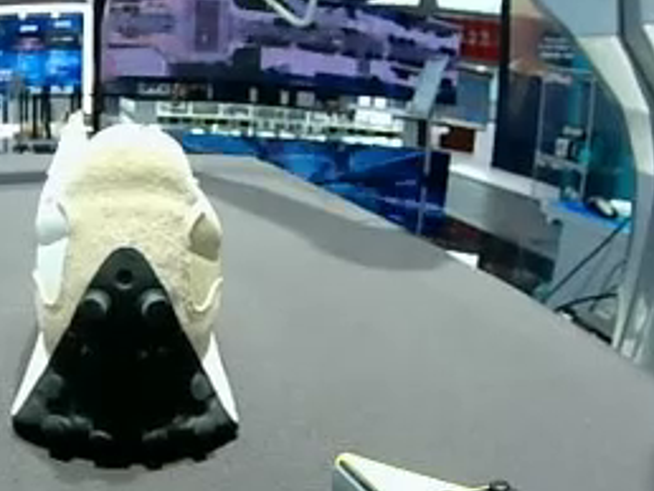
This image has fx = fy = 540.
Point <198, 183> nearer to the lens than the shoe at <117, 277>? No
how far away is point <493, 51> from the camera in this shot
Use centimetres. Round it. Approx. 474 centimetres
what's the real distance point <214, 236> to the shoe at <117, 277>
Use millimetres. Approx. 47 millimetres
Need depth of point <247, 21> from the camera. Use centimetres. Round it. Approx. 255 centimetres
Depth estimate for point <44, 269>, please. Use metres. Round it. Approx. 0.18 metres
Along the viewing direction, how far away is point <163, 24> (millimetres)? Approx. 2372 millimetres
